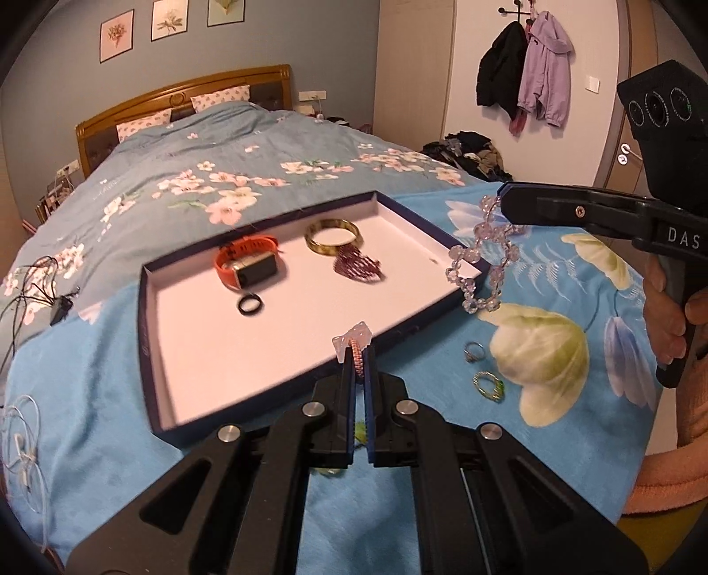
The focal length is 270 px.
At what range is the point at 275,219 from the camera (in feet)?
0.94

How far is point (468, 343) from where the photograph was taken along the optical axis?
8.08 inches

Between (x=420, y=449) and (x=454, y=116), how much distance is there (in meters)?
2.10

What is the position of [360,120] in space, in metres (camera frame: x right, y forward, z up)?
(0.034, 2.307, 1.601)

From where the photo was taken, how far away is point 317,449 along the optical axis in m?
0.07

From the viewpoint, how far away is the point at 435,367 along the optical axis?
19.0cm

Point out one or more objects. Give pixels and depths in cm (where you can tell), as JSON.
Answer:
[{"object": "tray", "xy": [151, 336], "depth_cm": 17.5}, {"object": "pink braided bracelet", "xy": [359, 363]}, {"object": "clear bead bracelet", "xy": [482, 265]}]

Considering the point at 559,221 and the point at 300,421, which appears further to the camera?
the point at 559,221

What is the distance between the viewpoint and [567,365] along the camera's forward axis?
0.18 m

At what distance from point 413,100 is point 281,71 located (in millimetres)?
1101

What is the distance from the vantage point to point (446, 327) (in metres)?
0.22

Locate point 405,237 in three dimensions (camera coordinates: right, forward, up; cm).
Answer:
(5.6, 31.7, 5.7)

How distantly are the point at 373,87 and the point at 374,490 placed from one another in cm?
283.2

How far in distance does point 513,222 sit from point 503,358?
0.13m

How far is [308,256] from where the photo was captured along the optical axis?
0.28 m

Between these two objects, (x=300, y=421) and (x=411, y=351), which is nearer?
(x=300, y=421)

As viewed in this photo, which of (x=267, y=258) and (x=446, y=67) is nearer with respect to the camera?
(x=267, y=258)

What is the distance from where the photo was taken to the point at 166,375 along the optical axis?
0.16 meters
